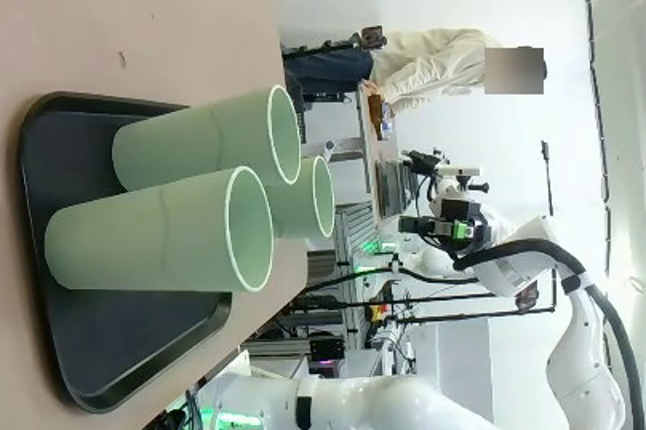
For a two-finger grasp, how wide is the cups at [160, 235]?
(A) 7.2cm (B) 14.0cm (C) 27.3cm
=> A
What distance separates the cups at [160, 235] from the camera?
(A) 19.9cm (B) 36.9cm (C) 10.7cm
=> B
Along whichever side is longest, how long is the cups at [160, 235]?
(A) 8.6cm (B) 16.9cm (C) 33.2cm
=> B
